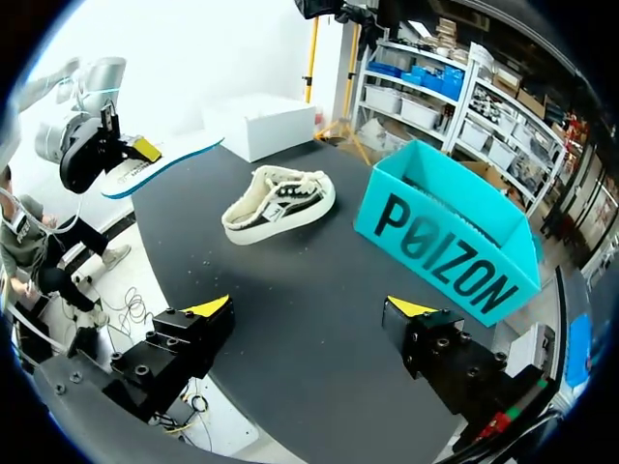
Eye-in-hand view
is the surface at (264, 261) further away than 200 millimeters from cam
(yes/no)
yes

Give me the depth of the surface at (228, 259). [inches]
14.0 inches

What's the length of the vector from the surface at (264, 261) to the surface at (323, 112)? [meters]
2.321 meters

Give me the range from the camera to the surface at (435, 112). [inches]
59.0 inches

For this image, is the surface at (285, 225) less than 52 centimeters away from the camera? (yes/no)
yes

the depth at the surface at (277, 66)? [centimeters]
145.1 centimeters

